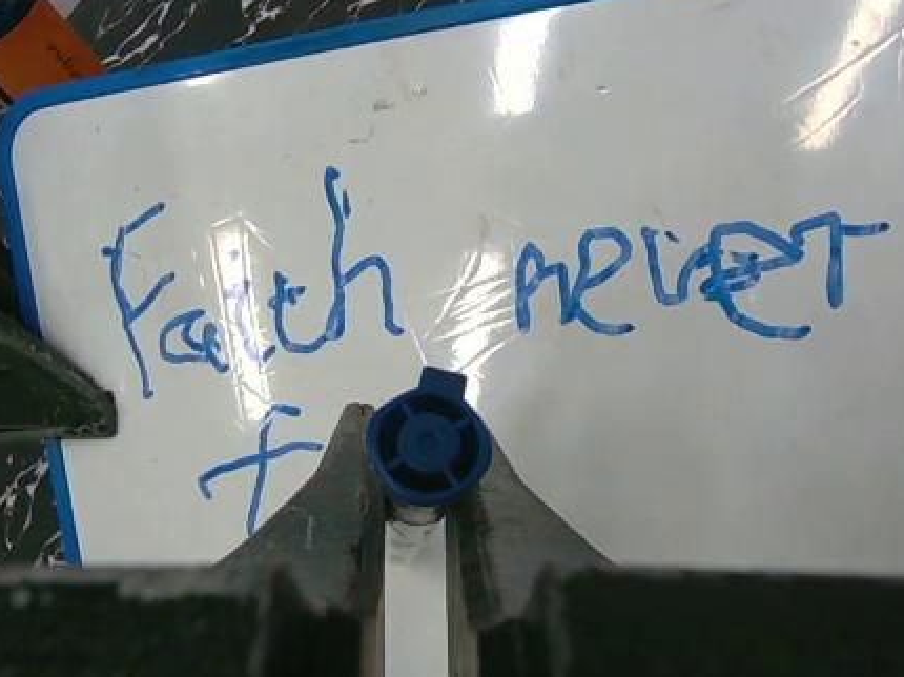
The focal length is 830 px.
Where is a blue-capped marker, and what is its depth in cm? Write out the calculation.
Position in the image: (429, 440)
Opposite edges: (377, 471), (490, 448)
Apparent size = √((490 − 377)² + (471 − 448)²) = 115 px
Real size ≈ 1.4 cm
Depth = focal length × real size / apparent size = 830 × 1.4 / 115 = 10.1 cm
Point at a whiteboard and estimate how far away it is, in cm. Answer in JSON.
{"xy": [736, 219], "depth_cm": 19.9}
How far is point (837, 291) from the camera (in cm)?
19.4
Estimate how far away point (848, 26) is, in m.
0.19
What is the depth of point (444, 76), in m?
0.21
